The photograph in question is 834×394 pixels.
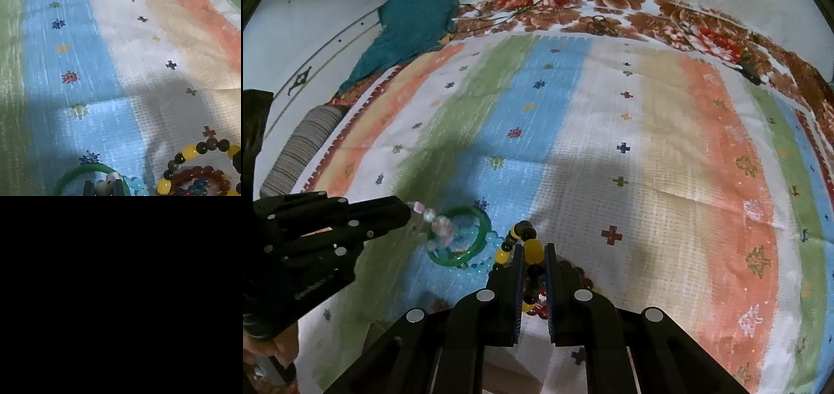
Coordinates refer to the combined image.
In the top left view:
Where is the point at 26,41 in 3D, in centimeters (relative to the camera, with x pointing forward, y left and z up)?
(31.1, 13.6, 8.7)

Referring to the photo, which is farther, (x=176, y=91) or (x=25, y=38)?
(x=25, y=38)

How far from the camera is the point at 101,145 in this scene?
230mm

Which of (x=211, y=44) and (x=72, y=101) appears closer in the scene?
(x=72, y=101)

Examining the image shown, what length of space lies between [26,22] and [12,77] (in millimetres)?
120

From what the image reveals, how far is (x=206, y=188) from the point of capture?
8.52 inches

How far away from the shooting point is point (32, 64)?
0.285 metres

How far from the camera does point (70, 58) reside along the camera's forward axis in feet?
0.985

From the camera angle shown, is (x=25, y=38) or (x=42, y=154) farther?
(x=25, y=38)

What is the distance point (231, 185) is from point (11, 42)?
34.7cm

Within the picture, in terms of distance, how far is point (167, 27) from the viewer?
1.249 ft

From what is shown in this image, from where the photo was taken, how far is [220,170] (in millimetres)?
226

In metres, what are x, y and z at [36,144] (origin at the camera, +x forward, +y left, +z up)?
(0.219, 0.086, -0.046)

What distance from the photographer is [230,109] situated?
0.941 ft

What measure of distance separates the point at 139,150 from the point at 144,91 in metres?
0.079

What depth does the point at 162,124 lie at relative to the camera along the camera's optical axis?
10.00 inches

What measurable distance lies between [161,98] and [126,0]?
0.238m
